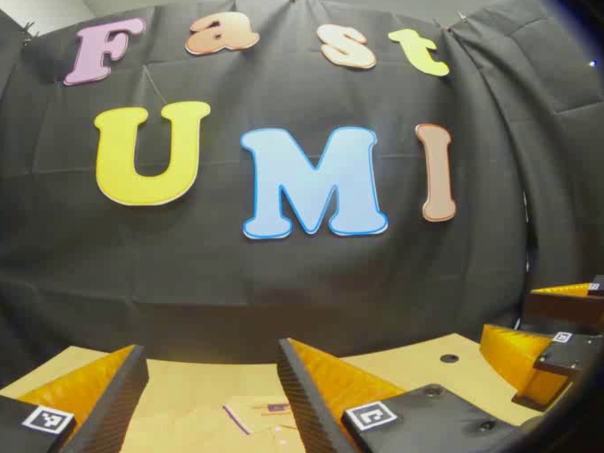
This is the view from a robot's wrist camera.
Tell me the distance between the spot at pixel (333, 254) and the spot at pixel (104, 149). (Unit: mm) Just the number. 760
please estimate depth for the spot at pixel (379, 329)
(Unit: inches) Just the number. 30.8
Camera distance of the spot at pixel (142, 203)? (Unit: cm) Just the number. 69.2
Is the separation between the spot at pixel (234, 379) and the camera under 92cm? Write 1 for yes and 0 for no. 1
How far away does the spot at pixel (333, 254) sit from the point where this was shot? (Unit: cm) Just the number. 75.3
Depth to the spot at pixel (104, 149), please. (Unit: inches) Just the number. 26.8
